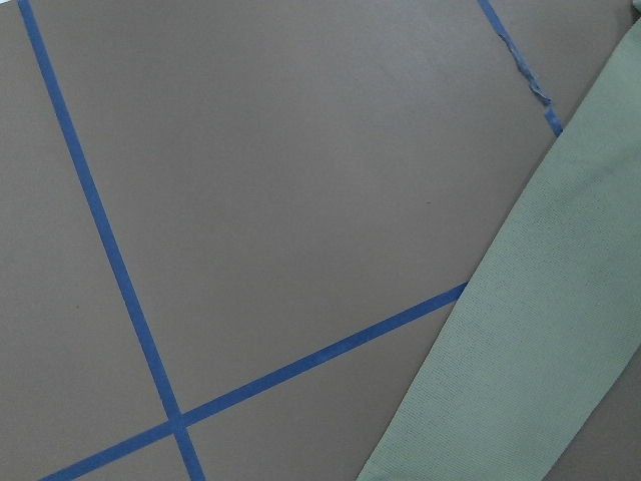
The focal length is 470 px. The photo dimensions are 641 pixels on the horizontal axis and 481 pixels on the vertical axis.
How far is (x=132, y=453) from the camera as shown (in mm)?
342

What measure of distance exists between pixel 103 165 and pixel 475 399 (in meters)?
0.36

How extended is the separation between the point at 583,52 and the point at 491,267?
0.24 meters

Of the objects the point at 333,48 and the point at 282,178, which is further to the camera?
the point at 333,48

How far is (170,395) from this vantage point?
0.35m

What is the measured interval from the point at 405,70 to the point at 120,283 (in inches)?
12.12

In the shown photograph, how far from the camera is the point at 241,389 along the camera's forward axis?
1.171 ft

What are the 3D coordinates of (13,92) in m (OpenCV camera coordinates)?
(-0.262, -0.128, 0.394)

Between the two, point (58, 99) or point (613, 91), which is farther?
point (613, 91)

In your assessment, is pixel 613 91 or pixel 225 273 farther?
pixel 613 91

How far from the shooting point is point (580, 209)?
409mm

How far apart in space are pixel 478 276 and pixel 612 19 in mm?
302

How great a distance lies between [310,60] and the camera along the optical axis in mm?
422

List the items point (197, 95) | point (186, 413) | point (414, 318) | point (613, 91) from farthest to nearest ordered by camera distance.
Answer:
point (613, 91), point (197, 95), point (414, 318), point (186, 413)

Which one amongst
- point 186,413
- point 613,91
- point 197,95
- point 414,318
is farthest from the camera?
point 613,91

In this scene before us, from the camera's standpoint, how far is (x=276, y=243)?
15.10 inches

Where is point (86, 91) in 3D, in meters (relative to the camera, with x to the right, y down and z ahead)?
(-0.202, -0.130, 0.400)

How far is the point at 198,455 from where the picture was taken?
345 millimetres

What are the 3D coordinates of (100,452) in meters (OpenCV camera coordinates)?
(-0.162, 0.153, 0.340)

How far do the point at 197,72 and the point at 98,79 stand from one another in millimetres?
85

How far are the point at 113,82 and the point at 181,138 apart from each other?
79mm

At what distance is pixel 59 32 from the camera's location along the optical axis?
0.41 m

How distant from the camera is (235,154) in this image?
1.304ft
